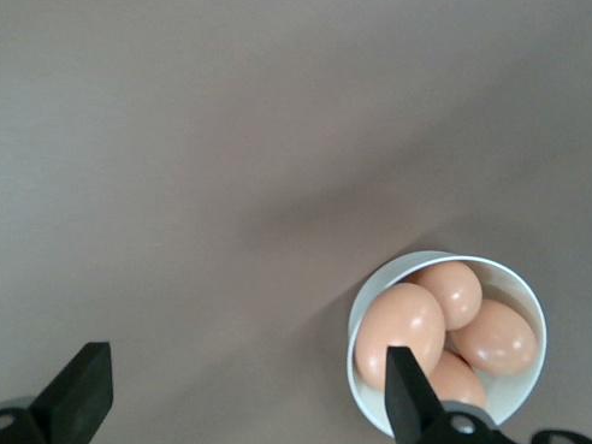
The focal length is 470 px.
Question: If this image were displayed normally, would the egg at pixel column 404, row 317 show up on the right or left half?
Answer: Right.

Question: Moving the egg at pixel column 404, row 317 which way, left or right, would make it less off-centre in the picture?
Answer: Left.

